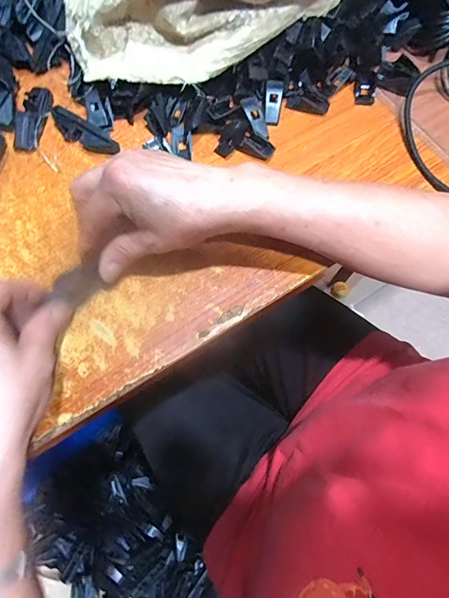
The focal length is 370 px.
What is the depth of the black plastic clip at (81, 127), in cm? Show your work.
Endpoints: (51, 113), (119, 151)
True size ≈ 7.4 cm
Apparent size = √((119 - 51)² + (151 - 113)²) = 78 px
Distance = focal length × true size / apparent size = 370 × 7.4 / 78 = 35.1 cm
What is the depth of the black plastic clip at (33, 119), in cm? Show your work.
Endpoints: (42, 87), (19, 150)
True size ≈ 6.4 cm
Apparent size = √((42 - 19)² + (150 - 87)²) = 67 px
Distance = focal length × true size / apparent size = 370 × 6.4 / 67 = 35.3 cm
